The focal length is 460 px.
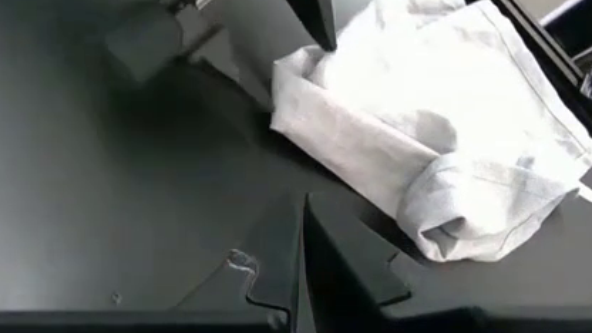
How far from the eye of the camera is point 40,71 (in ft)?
0.920

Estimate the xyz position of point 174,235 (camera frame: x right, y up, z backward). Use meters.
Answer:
(-0.074, -0.042, -0.278)

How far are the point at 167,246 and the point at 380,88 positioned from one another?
182 mm

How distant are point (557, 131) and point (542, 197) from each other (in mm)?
121

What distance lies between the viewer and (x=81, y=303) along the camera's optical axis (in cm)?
25.1

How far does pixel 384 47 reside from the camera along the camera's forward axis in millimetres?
346

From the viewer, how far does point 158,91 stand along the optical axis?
302 mm

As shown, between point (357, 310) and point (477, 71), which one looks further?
point (477, 71)

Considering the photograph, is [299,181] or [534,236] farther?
[534,236]

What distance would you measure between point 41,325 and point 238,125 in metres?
0.284

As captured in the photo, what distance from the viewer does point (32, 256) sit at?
0.815 ft

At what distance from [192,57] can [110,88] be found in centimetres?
8.8

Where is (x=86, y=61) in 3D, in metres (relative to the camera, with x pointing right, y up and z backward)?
(-0.139, 0.069, -0.292)

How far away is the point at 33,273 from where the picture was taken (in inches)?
9.70

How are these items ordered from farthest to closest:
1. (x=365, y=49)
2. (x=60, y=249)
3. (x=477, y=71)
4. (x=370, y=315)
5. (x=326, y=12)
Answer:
(x=477, y=71) → (x=365, y=49) → (x=326, y=12) → (x=60, y=249) → (x=370, y=315)

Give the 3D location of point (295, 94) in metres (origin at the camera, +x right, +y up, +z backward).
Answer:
(-0.001, 0.047, -0.299)

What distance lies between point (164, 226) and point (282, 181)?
0.273 feet

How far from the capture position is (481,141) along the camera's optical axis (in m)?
0.334

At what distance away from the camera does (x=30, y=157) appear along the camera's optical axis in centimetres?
26.3

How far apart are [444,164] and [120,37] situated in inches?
8.24

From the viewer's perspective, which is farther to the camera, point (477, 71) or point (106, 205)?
point (477, 71)

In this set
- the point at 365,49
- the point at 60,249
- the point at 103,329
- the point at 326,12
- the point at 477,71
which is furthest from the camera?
the point at 477,71

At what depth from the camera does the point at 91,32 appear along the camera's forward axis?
11.79 inches
